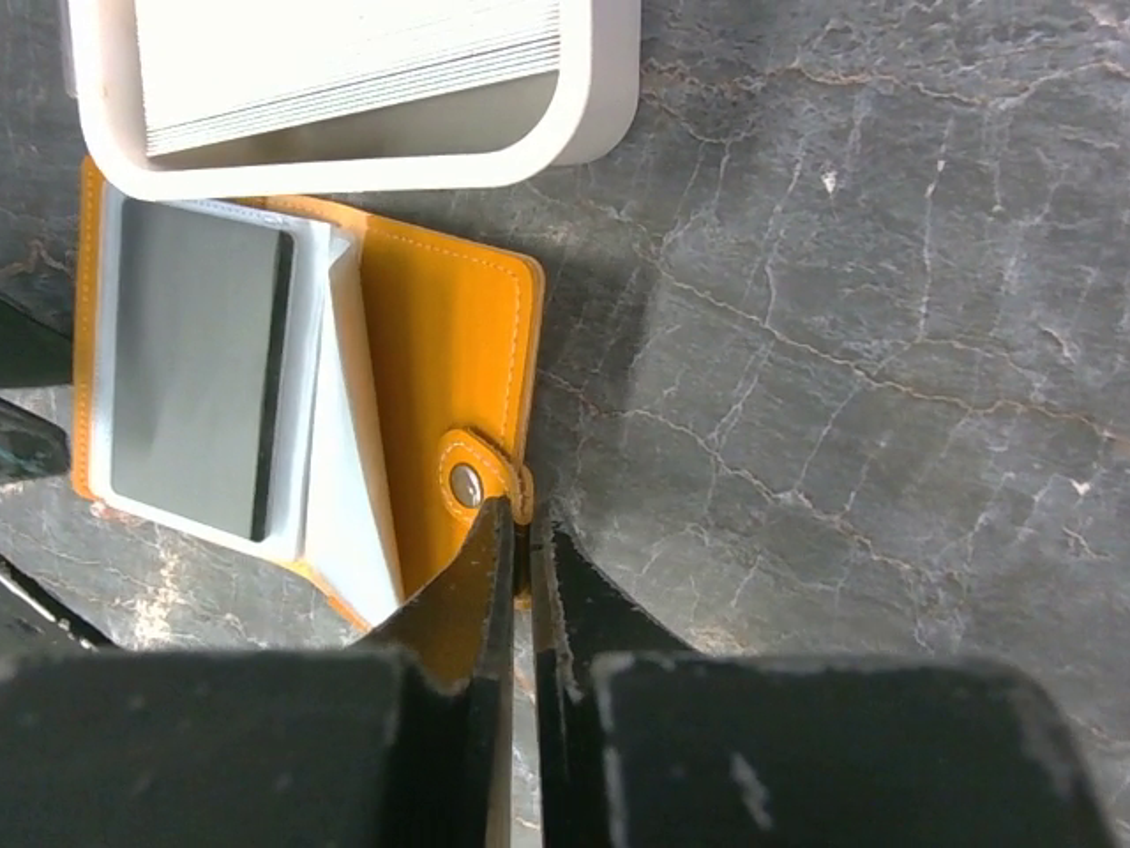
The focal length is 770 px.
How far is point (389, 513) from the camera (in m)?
0.189
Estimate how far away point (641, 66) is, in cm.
16.3
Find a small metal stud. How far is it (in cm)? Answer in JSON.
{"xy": [467, 484], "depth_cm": 17.5}
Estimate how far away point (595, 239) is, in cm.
17.4
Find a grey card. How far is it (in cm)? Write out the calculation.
Pixel: (207, 264)
Opposite edges: (180, 515), (208, 214)
Size in the image = sqrt((208 - 180)^2 + (515 - 214)^2) = 302 px
Real size ≈ 8.4 cm
Depth = focal length * real size / size in the image = 770 * 8.4 / 302 = 21.4 cm
